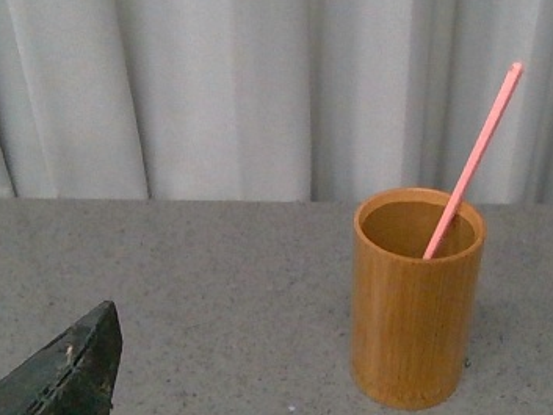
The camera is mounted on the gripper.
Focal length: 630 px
Should you shift left or right to be lined up with the slim pink chopstick?
A. right B. left
A
how far till the fingertips are even with the slim pink chopstick
A. 30.1 centimetres B. 60.8 centimetres
A
